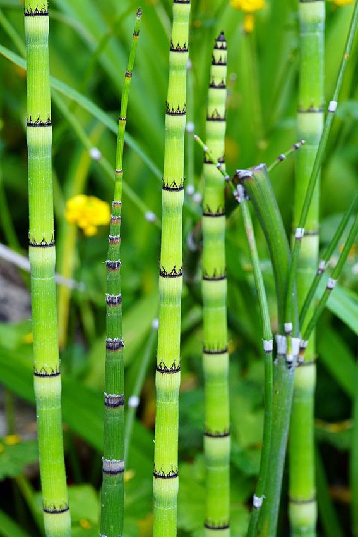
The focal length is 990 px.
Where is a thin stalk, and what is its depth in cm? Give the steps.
Location: (138, 387)
Endpoints: (125, 460), (156, 319)
Size in the image = √((156 - 125)² + (460 - 319)²) = 144 px
Actual size ≈ 7.7 cm
Distance = focal length × actual size / size in the image = 990 × 7.7 / 144 = 52.9 cm
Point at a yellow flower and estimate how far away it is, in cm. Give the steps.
Location: (87, 213)
Endpoints: (65, 206), (110, 219)
Size in the image = √((110 - 65)² + (219 - 206)²) = 47 px
Actual size ≈ 2.8 cm
Distance = focal length × actual size / size in the image = 990 × 2.8 / 47 = 59.0 cm
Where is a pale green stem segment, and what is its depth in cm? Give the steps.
Location: (217, 309)
Endpoints: (217, 40), (217, 533)
Size in the image = 533 - 40 = 493 px
Actual size ≈ 23.5 cm
Distance = focal length × actual size / size in the image = 990 × 23.5 / 493 = 47.2 cm
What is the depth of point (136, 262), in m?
0.722
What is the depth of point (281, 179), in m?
0.748
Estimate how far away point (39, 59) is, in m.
0.412
